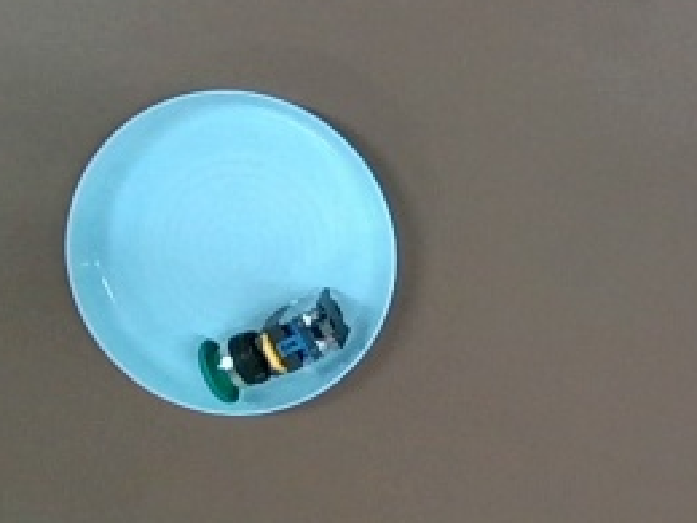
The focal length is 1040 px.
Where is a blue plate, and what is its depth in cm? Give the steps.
Position in the image: (226, 205)
Edge pixels: (68, 253), (395, 253)
Span in pixels = 395 - 68 = 327 px
Real span: about 18.6 cm
Distance = focal length * real span / span in pixels = 1040 * 18.6 / 327 = 59.2 cm
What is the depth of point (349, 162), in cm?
58.3
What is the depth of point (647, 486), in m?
0.614
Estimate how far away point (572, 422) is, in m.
0.610
